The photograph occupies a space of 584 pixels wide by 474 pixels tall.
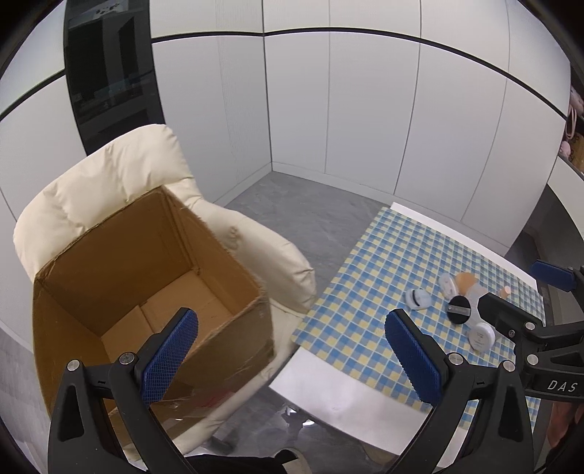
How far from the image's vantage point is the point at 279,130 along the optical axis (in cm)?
136.0

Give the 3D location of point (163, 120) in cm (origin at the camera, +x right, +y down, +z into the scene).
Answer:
(-53.9, -53.8, 73.5)

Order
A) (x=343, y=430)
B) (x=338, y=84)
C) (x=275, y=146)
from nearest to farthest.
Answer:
(x=343, y=430)
(x=338, y=84)
(x=275, y=146)

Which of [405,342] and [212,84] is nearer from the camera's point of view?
[405,342]

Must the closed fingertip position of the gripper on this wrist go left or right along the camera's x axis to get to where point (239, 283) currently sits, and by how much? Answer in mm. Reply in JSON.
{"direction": "left", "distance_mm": 60}

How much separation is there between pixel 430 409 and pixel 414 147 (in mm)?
1174

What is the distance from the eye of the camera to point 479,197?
90.1 cm

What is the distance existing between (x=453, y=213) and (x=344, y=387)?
126.5 centimetres

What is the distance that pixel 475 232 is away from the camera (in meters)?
1.033

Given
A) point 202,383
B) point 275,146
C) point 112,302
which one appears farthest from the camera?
point 275,146

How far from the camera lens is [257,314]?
20.0 cm

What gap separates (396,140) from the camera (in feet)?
3.313

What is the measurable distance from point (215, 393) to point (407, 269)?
40.3 cm

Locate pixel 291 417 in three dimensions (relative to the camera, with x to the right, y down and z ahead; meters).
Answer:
(0.005, 0.553, 0.572)

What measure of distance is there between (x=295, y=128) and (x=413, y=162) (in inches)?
29.56

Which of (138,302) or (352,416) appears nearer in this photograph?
(352,416)

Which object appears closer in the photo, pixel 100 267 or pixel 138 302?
pixel 100 267

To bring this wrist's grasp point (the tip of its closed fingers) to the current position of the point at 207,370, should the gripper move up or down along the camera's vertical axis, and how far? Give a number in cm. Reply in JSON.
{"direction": "down", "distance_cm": 8.3}

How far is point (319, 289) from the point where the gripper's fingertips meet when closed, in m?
0.814

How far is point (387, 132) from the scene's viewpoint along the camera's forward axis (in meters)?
1.010

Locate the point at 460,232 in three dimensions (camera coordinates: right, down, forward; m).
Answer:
(1.068, -0.092, 1.102)

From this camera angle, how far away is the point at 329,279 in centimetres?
95.7

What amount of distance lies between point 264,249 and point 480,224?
134.2 cm

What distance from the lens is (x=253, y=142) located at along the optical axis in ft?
4.302

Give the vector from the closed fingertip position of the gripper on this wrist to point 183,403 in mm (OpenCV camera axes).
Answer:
(-117, 138, 51)

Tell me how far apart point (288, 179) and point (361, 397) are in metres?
1.450

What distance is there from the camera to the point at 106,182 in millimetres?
376
